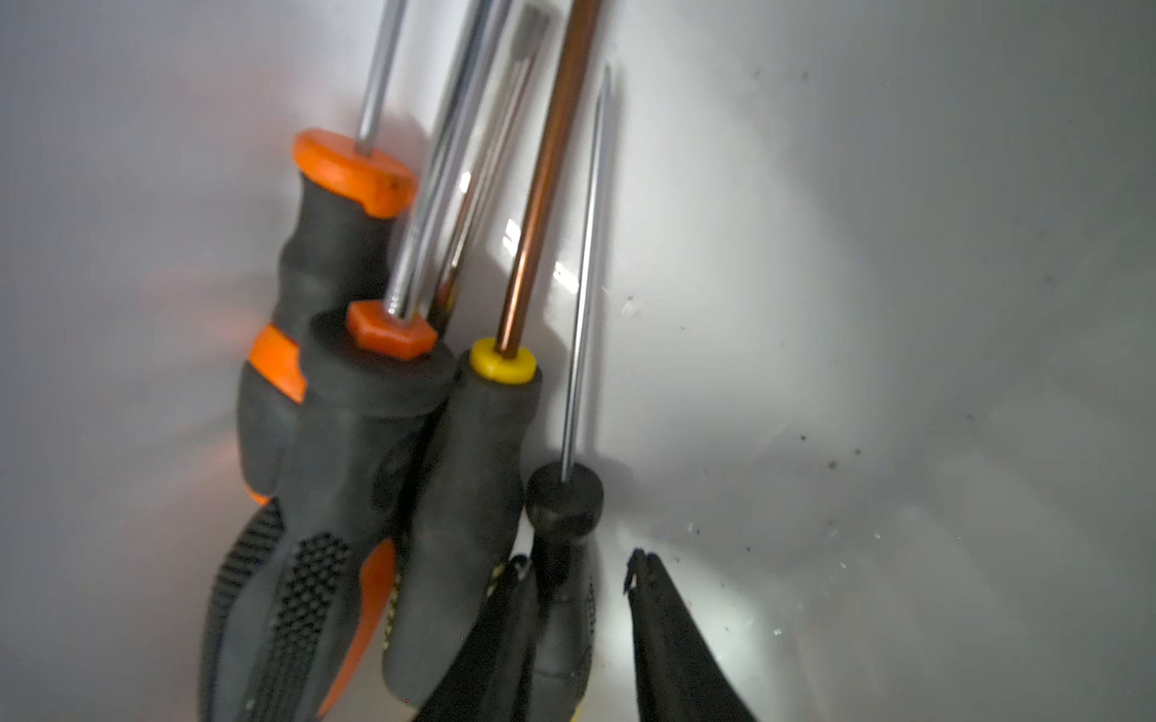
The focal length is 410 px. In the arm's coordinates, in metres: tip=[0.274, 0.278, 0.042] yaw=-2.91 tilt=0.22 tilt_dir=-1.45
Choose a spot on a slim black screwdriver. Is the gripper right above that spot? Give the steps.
Slim black screwdriver: at (562, 501)
Where the gripper would land: (582, 581)
Error right in the picture ≈ -0.005 m
Error up in the picture ≈ 0.020 m
Picture right, in the arm's axes = (cos(yaw), sin(yaw)) = (cos(-2.91), sin(-2.91)) = (-0.973, -0.230)
Picture up, in the arm's axes = (-sin(yaw), cos(yaw)) = (0.230, -0.973)
Move = error right * picture right + error up * picture up = -0.005 * (-0.973, -0.230) + 0.020 * (0.230, -0.973) = (0.009, -0.018) m
Target = tip + move = (0.274, 0.278) + (0.009, -0.018) = (0.283, 0.260) m
Distance to move = sqrt(0.009^2 + (-0.018)^2) = 0.02012 m
Lined up (within 0.02 m)? 0.02012 >= 0.02, so no
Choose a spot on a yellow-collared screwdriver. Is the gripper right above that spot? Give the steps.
Yellow-collared screwdriver: at (476, 469)
Where the gripper would land: (582, 581)
Error right in the picture ≈ -0.023 m
Error up in the picture ≈ 0.030 m
Picture right, in the arm's axes = (cos(yaw), sin(yaw)) = (cos(-2.91), sin(-2.91)) = (-0.973, -0.230)
Picture up, in the arm's axes = (-sin(yaw), cos(yaw)) = (0.230, -0.973)
Move = error right * picture right + error up * picture up = -0.023 * (-0.973, -0.230) + 0.030 * (0.230, -0.973) = (0.029, -0.024) m
Target = tip + move = (0.274, 0.278) + (0.029, -0.024) = (0.303, 0.254) m
Distance to move = sqrt(0.029^2 + (-0.024)^2) = 0.038 m
Lined up (within 0.02 m)? 0.038 >= 0.02, so no
